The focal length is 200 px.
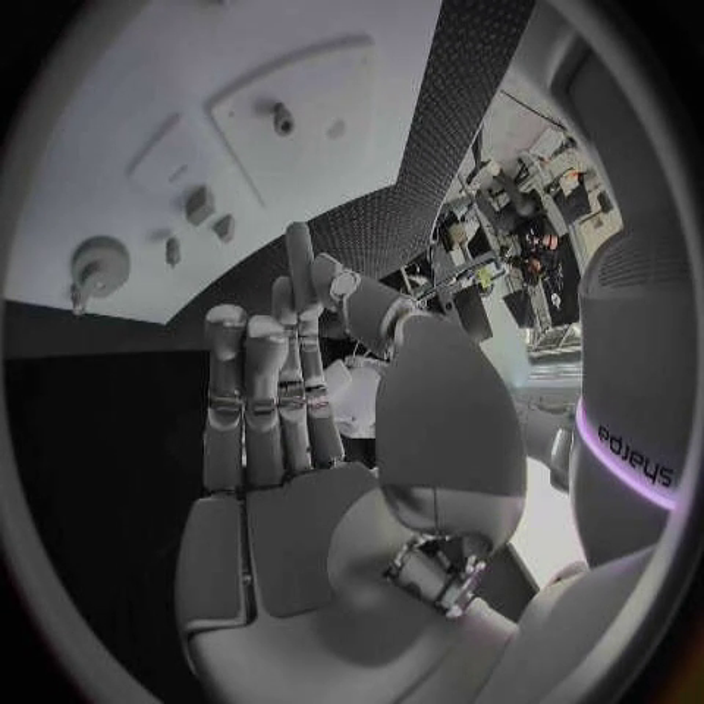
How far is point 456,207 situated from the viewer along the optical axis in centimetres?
100.9

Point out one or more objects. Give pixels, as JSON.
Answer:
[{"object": "board", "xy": [132, 90]}, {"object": "raised square plate", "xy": [299, 125]}]

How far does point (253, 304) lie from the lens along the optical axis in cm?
36.6

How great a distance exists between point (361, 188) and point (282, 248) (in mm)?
127

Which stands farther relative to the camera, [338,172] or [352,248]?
[352,248]

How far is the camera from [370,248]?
0.393 metres

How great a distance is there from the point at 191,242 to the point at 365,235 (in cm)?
27.7

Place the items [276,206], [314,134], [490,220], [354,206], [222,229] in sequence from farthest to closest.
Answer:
[490,220] → [354,206] → [276,206] → [222,229] → [314,134]

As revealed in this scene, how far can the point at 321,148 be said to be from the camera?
13.9 centimetres

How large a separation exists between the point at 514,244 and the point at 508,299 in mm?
629

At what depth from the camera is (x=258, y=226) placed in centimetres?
19.2

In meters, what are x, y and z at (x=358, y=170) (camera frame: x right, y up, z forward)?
(0.013, 0.160, 0.183)

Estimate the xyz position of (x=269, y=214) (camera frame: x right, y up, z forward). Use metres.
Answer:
(-0.084, 0.119, 0.184)

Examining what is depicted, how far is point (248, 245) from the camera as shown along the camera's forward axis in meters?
0.211

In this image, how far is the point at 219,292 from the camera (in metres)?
0.265

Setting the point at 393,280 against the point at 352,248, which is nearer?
the point at 352,248

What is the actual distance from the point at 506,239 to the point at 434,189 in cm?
280.5

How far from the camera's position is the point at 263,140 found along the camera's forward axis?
10.6 cm
